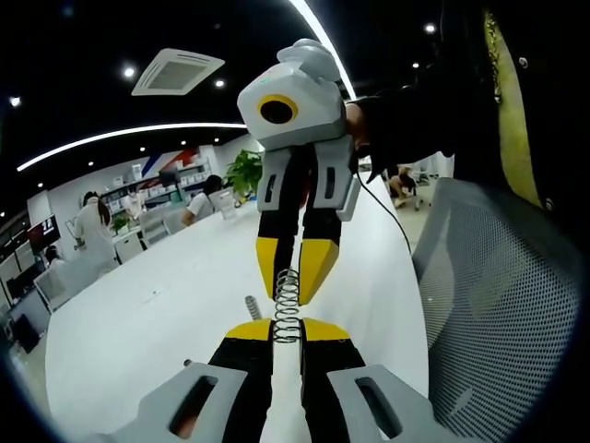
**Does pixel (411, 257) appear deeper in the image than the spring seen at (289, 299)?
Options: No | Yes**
Yes

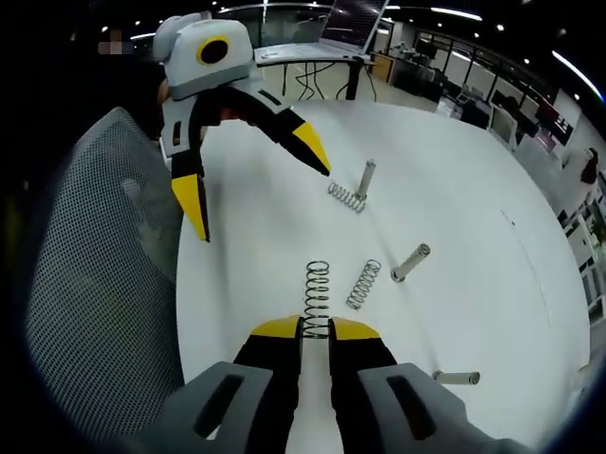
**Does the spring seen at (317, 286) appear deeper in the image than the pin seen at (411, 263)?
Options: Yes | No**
Yes

